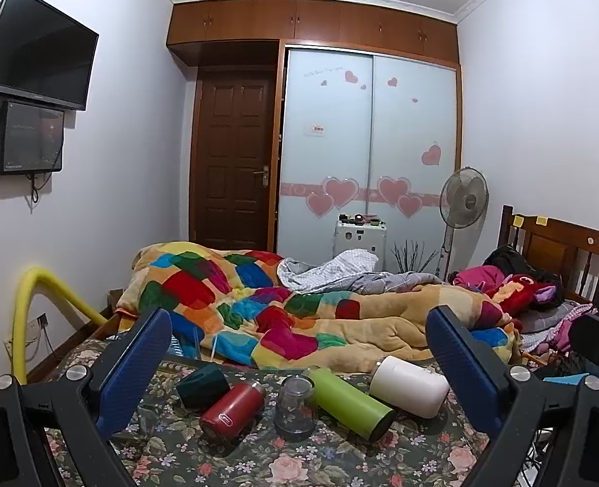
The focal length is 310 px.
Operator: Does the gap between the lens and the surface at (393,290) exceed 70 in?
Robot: No.
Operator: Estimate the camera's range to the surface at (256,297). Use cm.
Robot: About 111.1 cm.
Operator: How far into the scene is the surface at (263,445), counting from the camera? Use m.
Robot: About 0.403 m.
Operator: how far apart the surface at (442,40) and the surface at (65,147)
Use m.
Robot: About 2.923 m.
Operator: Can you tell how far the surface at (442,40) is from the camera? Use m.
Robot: About 2.027 m.
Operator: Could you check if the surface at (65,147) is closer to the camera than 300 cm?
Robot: Yes.
